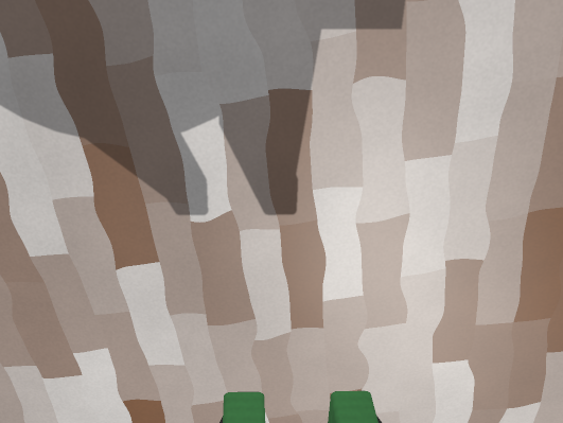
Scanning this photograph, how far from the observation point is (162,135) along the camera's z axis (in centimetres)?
11.6

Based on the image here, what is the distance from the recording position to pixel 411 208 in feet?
0.42

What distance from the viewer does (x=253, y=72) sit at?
11.0cm

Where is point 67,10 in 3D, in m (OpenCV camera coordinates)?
(-0.042, -0.040, 0.101)

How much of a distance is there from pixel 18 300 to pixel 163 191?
0.05m

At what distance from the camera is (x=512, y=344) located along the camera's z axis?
15.4 cm

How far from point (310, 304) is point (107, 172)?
6.3cm

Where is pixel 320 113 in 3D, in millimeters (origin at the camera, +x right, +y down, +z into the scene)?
(8, -21, 115)

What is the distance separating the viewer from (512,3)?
0.11 meters

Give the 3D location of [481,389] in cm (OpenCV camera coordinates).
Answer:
(5.9, 5.3, 16.3)

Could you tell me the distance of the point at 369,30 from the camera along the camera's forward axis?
4.21 inches

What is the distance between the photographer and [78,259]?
131 millimetres

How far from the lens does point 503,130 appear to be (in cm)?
12.0

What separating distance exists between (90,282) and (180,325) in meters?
0.03

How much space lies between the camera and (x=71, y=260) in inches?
5.16
